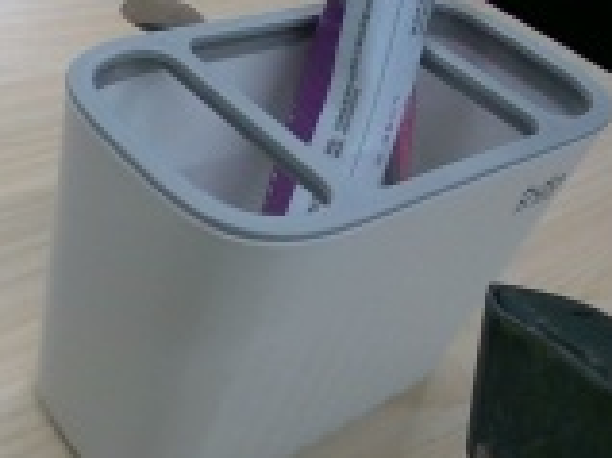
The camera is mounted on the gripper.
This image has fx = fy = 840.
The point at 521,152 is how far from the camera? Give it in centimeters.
21.7 centimeters
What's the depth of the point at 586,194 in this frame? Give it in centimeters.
44.9 centimeters
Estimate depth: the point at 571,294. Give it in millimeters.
383 millimeters
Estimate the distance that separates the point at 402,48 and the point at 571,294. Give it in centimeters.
18.9 centimeters
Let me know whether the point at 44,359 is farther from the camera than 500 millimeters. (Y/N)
N
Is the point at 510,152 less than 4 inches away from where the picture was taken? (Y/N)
N
